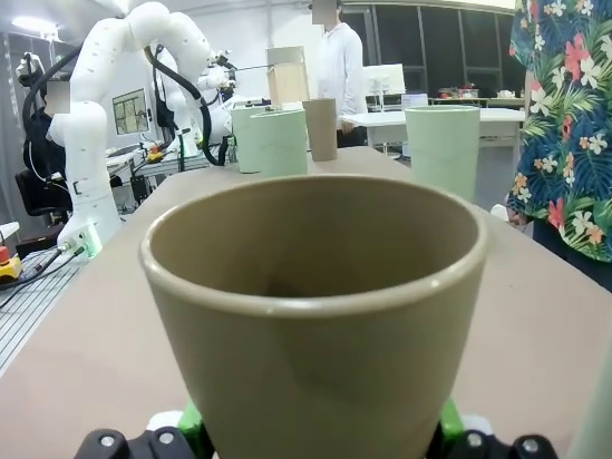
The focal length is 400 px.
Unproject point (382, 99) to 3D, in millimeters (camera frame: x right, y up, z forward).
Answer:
(983, 1666, 4882)

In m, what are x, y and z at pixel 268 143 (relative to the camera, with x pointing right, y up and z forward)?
(-0.057, 0.133, 0.601)

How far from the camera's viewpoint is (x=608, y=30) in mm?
438

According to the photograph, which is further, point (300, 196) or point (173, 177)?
point (173, 177)

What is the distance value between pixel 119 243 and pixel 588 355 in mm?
648

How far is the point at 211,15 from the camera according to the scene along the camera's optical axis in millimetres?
4938

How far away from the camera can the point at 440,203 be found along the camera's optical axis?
10.0cm

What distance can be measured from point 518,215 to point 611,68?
1.177ft

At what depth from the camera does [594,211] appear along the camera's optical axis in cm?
53.1

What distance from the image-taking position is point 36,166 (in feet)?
7.870

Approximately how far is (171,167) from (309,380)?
252.1 centimetres

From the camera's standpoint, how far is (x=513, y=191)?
0.724 meters

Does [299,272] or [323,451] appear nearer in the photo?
[323,451]

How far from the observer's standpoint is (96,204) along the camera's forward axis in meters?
0.917

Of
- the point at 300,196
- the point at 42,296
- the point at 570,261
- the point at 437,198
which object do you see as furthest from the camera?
the point at 42,296

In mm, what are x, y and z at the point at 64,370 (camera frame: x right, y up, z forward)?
(-218, -124, 298)

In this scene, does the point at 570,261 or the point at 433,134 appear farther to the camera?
the point at 570,261

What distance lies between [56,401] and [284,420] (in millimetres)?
297

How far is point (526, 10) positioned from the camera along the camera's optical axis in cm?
68.2

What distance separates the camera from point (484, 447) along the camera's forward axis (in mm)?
82

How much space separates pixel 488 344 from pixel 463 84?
6.205m

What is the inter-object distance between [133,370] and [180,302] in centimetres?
28.6

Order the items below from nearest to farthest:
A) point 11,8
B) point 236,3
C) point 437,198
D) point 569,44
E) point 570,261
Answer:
point 437,198
point 569,44
point 570,261
point 11,8
point 236,3
